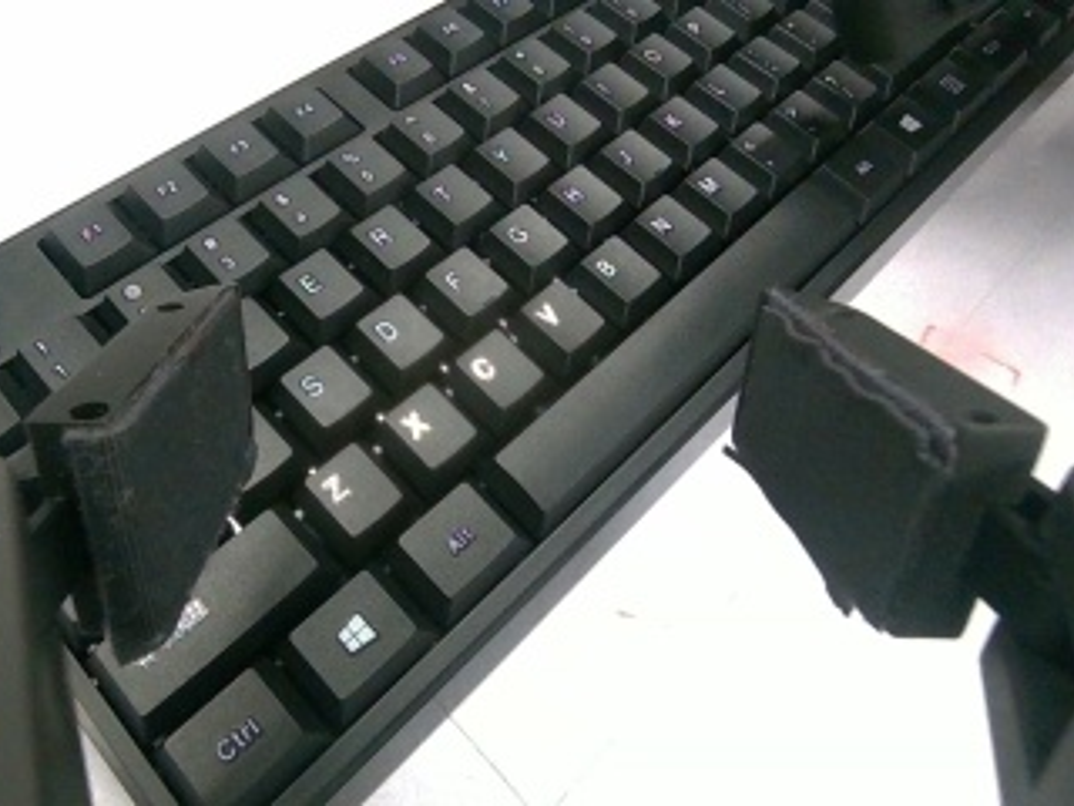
To grasp the space bar, what opening width is needed? Use inches. Digits only.
Answer: 0.7
At what distance from the camera does the space bar appear? Use inches. Digits only.
Answer: 5.5
